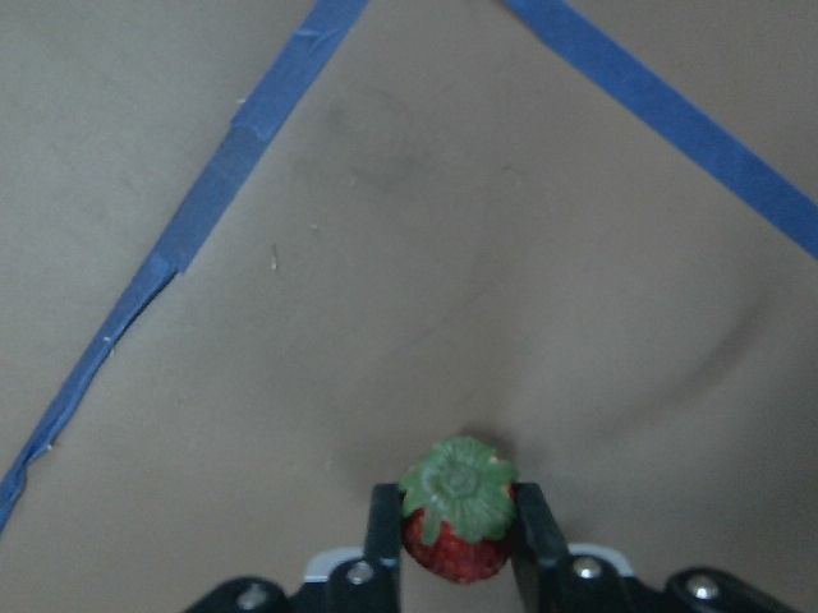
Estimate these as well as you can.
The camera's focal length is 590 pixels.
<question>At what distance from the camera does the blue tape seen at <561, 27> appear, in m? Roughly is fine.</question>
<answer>~0.14 m</answer>
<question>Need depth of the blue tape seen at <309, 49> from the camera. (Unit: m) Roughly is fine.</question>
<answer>~0.14 m</answer>
